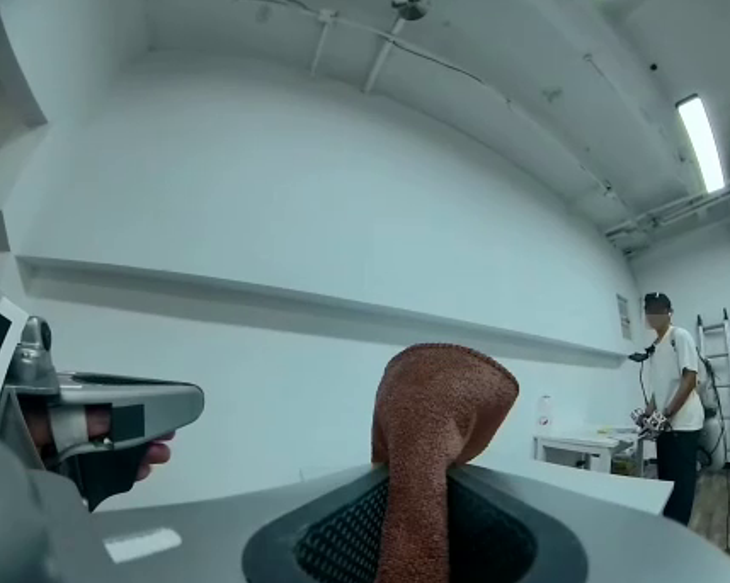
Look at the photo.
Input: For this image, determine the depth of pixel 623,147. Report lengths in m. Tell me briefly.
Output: It's roughly 1.52 m from the lens.
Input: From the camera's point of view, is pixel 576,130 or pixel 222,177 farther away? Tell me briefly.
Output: Pixel 576,130 sits farther back.
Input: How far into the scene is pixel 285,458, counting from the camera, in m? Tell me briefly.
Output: Its depth is about 0.95 m.
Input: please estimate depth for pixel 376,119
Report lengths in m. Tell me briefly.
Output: 1.62 m or so.
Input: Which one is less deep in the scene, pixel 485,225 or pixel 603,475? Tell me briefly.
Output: pixel 603,475
